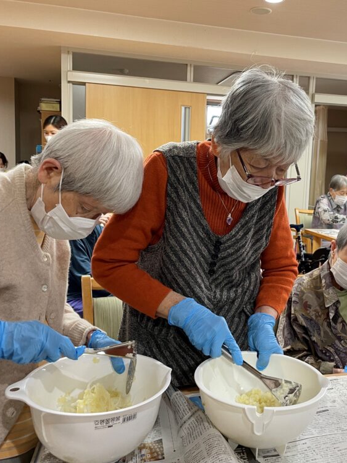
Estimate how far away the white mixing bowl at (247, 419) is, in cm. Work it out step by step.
Edge pixels: (195, 383), (328, 383)
Physical span ≈ 24.9 cm
Span in pixels = 328 − 195 = 133 px
Focal length ≈ 430 px
Depth = focal length × physical span / span in pixels = 430 × 24.9 / 133 = 80.5 cm
